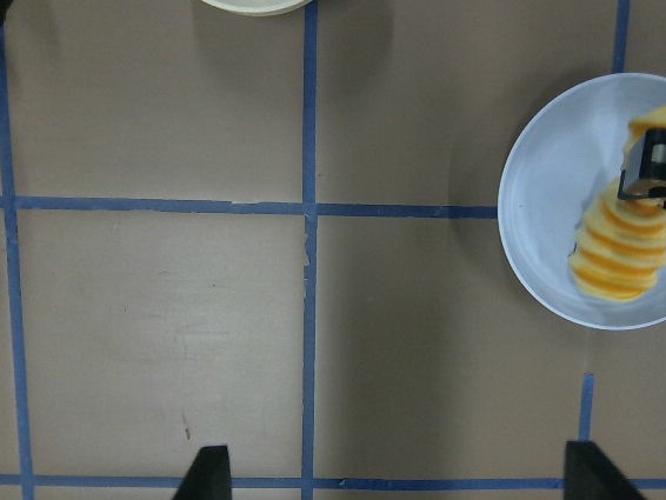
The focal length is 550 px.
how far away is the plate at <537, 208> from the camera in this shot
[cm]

About 44.0 centimetres.

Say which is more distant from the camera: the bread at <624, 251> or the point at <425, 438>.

The point at <425, 438>.

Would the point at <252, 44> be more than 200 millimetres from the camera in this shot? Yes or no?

Yes.

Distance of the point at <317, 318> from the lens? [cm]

About 45.6 centimetres.

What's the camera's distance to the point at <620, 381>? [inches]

About 18.2 inches.

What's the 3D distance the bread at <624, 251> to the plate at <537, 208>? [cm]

About 7.3 centimetres.

